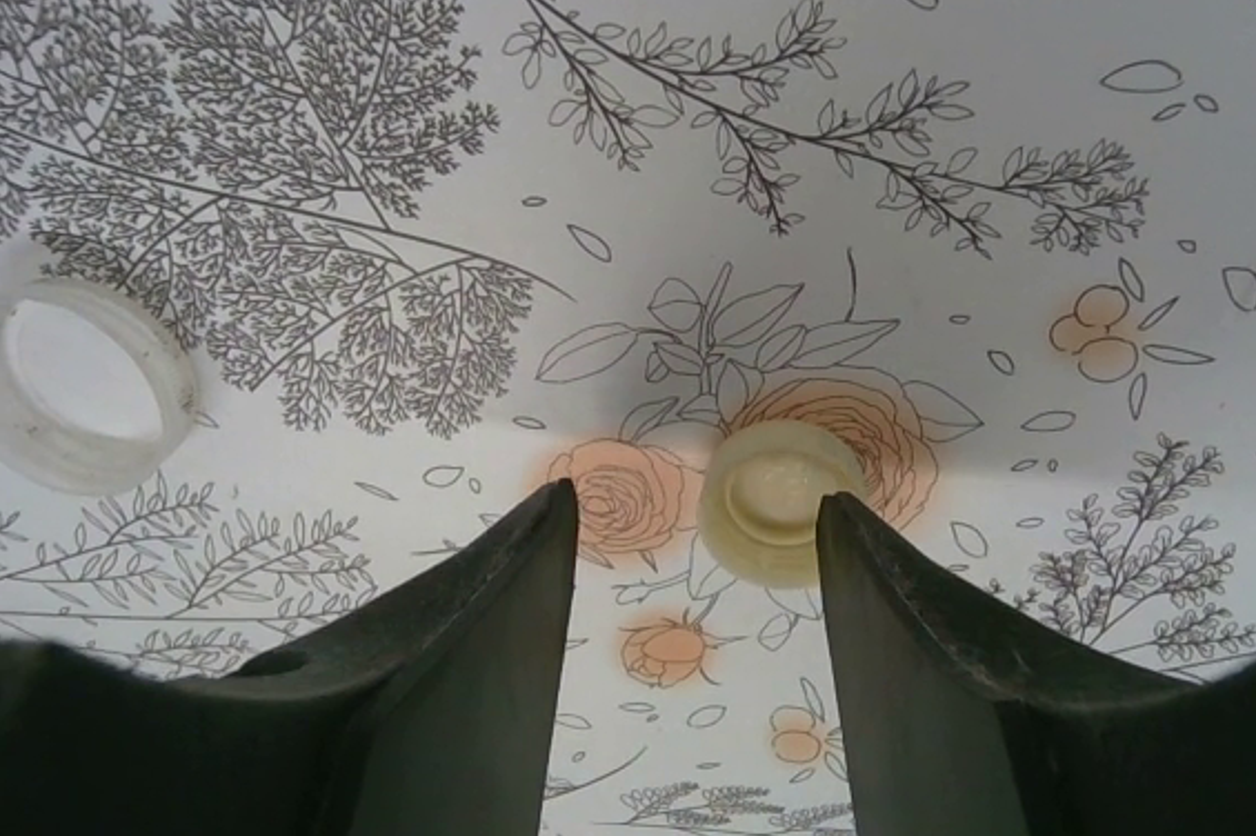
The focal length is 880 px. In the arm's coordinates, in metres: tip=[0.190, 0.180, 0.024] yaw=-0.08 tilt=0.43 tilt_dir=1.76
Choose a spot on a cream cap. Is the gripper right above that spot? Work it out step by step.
Cream cap: at (783, 496)
Where the gripper would land: (703, 468)
Error right in the image ≈ 0.015 m
Error up in the image ≈ -0.004 m
Image right, in the arm's axes = (cos(yaw), sin(yaw)) = (cos(-0.08), sin(-0.08)) = (0.997, -0.080)
Image up, in the arm's axes = (-sin(yaw), cos(yaw)) = (0.080, 0.997)
Move = error right × image right + error up × image up = 0.015 × (0.997, -0.080) + (-0.004) × (0.080, 0.997) = (0.015, -0.005) m
New position = tip + move = (0.190, 0.180) + (0.015, -0.005) = (0.205, 0.175) m
Length of the move = √(0.015² + (-0.005)²) = 0.016 m
Lined up (within 0.02 m)? 0.016 < 0.02, so yes
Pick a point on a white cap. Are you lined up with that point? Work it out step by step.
White cap: at (78, 390)
Where the gripper would land: (703, 468)
Error right in the image ≈ -0.120 m
Error up in the image ≈ 0.009 m
Image right, in the arm's axes = (cos(yaw), sin(yaw)) = (cos(-0.08), sin(-0.08)) = (0.997, -0.080)
Image up, in the arm's axes = (-sin(yaw), cos(yaw)) = (0.080, 0.997)
Move = error right × image right + error up × image up = -0.120 × (0.997, -0.080) + 0.009 × (0.080, 0.997) = (-0.119, 0.019) m
New position = tip + move = (0.190, 0.180) + (-0.119, 0.019) = (0.071, 0.199) m
Length of the move = √((-0.119)² + 0.019²) = 0.121 m
Lined up (within 0.02 m)? 0.121 ≥ 0.02, so no
